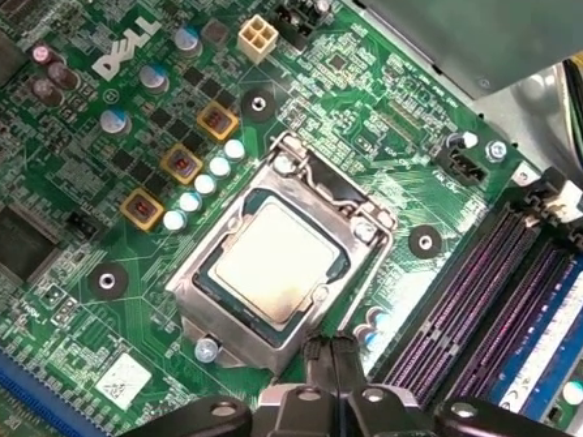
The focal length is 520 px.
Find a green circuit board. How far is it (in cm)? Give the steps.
Pixel: (374, 112)
Edges: (36, 373), (292, 47)
Span in the image = sqrt((292 - 36)^2 + (373 - 47)^2) = 415 px
True span ≈ 13.3 cm
Distance = focal length * true span / span in the image = 520 * 13.3 / 415 = 16.7 cm
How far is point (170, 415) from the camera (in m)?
0.096
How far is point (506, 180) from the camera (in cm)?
18.9
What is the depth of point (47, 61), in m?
0.158
